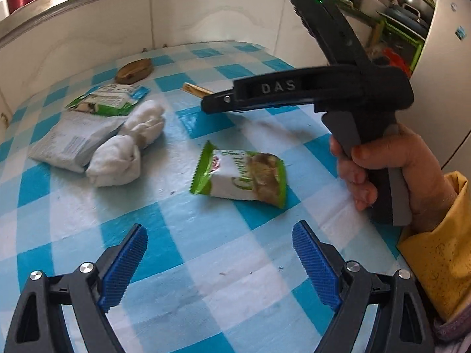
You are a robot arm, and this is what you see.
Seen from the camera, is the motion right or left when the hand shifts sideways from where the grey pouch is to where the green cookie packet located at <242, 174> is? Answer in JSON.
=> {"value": "right"}
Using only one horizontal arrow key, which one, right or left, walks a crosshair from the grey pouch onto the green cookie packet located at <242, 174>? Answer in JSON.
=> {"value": "right"}
